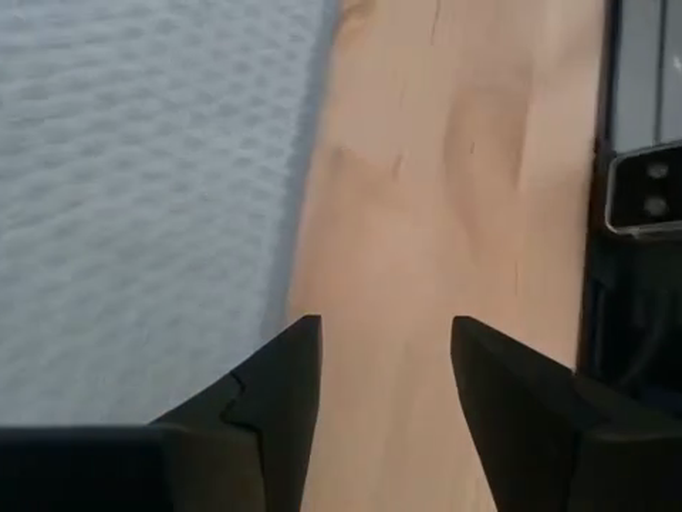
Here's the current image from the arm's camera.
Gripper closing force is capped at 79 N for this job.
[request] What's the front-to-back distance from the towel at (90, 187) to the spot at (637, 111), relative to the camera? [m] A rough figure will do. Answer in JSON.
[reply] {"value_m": 0.17}
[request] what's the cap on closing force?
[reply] 79 N
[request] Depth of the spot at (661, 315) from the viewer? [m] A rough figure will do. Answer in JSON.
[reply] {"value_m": 0.21}
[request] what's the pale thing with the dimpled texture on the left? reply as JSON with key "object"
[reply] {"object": "cloth"}
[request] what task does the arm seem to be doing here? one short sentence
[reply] It's not clear, as the gripper is open over a bare stretch of wood and holding nothing.
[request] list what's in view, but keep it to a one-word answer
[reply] gripper, textured fabric, wood surface, black object with clear and metallic-looking parts
